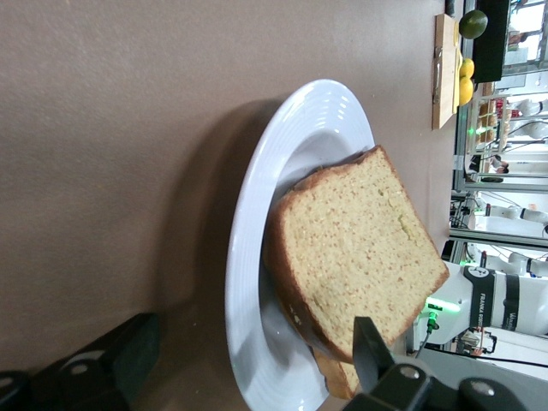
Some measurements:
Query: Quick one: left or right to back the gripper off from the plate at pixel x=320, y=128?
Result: left
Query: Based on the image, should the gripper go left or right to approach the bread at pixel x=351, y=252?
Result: right
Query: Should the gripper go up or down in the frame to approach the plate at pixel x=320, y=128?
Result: up
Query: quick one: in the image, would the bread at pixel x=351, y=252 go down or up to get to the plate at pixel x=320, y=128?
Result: up
